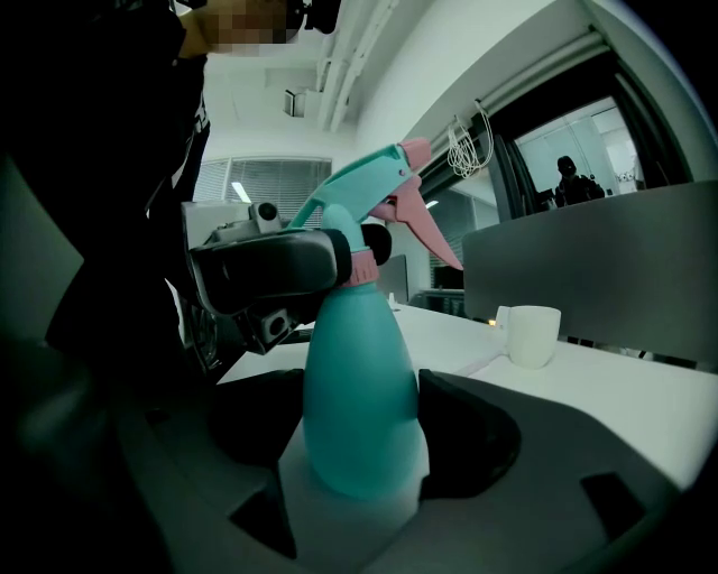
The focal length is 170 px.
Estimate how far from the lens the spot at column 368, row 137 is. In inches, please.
About 51.3 inches.
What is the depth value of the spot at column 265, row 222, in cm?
About 13.2 centimeters.
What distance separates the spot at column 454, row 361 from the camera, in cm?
About 23.2 centimeters.
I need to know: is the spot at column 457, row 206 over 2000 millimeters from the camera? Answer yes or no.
No.
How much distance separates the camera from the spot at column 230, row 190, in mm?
About 1424 millimeters.
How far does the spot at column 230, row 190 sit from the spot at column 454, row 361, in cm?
About 227.3 centimeters.
